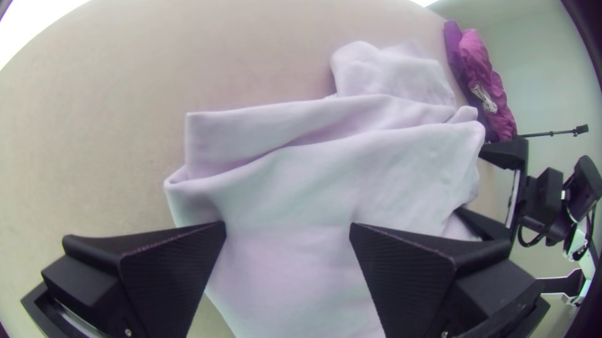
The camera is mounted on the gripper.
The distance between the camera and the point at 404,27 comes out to 8.9 inches.
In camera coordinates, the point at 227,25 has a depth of 5.0 inches.
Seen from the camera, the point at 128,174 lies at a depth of 4.0 inches.
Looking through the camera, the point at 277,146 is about 4.7 inches away.
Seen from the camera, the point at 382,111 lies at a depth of 5.3 inches.
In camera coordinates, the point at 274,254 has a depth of 4.5 inches.
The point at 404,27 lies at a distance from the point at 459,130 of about 7.2 inches.
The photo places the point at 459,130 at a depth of 6.2 inches.
